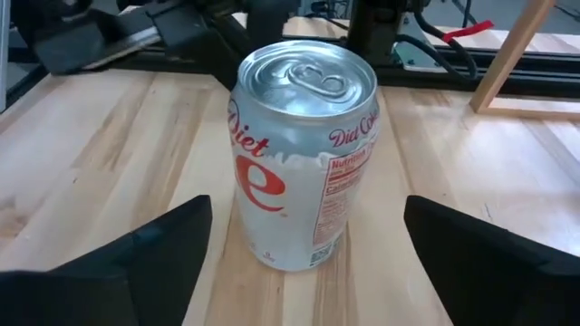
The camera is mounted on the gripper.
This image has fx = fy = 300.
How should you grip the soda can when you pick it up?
Close your fingers gently around its sides so the thin metal doesn't dent.
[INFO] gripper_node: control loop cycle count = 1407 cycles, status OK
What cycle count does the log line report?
The log line reports 1407 cycles.
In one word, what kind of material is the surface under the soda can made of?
Wood
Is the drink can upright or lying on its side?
It is upright.
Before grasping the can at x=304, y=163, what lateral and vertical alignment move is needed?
Approximately 0.5 centimeters to the left and 1.6 centimeters up.
